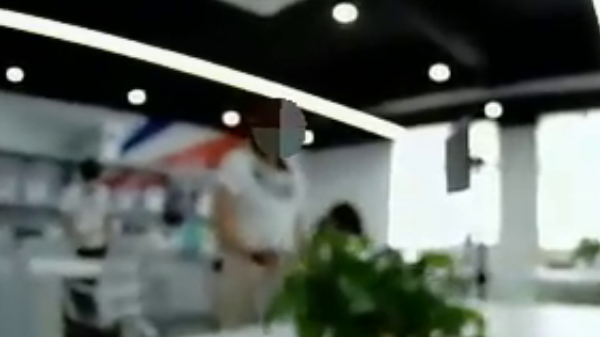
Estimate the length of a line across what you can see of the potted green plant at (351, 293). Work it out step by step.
Real size ≈ 32.8 cm
Edges: (283, 287), (466, 303)
Apparent size = √((466 − 283)² + (303 − 287)²) = 184 px
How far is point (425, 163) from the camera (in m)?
6.215
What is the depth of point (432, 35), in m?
3.854
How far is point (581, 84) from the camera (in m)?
4.225
